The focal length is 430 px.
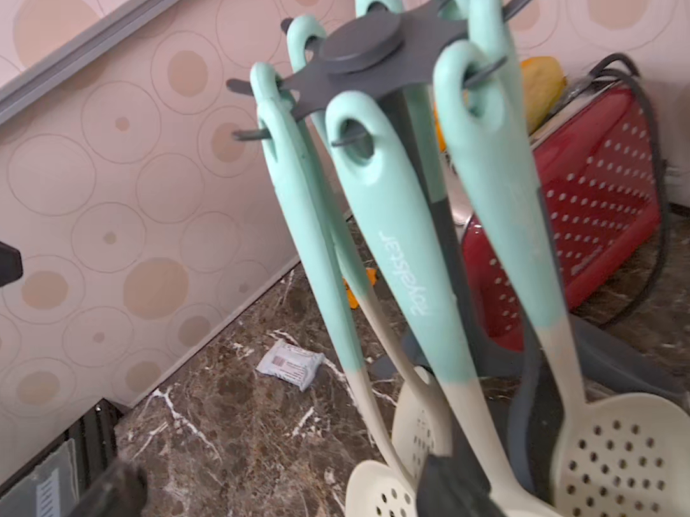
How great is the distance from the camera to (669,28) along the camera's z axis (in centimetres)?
46.5

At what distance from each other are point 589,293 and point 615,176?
0.119 m

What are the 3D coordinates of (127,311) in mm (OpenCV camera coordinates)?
(-351, 78, 646)

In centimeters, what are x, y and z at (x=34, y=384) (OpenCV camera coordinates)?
(-47.8, 18.2, 60.3)

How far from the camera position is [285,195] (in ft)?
0.496

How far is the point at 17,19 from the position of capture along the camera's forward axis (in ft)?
1.418

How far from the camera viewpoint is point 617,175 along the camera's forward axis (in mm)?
444

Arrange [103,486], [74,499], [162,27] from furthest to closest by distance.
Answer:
[74,499] > [162,27] > [103,486]

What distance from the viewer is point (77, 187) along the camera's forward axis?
536 mm

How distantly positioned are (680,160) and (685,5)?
16.7cm

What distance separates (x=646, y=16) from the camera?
1.545 ft

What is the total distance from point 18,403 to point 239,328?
13.91 inches

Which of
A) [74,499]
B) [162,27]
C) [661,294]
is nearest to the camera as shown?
[661,294]

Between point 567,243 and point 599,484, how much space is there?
0.239 meters

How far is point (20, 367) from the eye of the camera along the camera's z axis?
0.580 m

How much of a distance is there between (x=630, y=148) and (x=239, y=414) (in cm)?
51.4

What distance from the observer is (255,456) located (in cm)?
51.9

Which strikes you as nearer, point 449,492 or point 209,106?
point 449,492

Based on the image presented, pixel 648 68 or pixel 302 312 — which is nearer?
pixel 648 68

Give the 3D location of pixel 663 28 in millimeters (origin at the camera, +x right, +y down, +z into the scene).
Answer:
(313, -216, 470)

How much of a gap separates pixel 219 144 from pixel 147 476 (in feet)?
1.469

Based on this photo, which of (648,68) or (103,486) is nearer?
(103,486)

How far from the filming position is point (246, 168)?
676 millimetres
